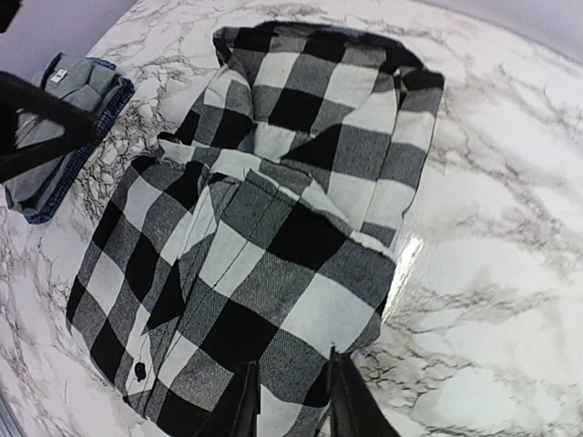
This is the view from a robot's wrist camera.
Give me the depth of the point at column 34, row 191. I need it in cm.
28.8 cm
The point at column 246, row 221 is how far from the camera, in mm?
196 mm
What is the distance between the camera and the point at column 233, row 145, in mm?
243 mm
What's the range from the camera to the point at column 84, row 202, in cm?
31.3 cm
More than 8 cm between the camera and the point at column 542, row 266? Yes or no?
Yes
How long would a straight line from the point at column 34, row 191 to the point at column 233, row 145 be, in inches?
10.2 in
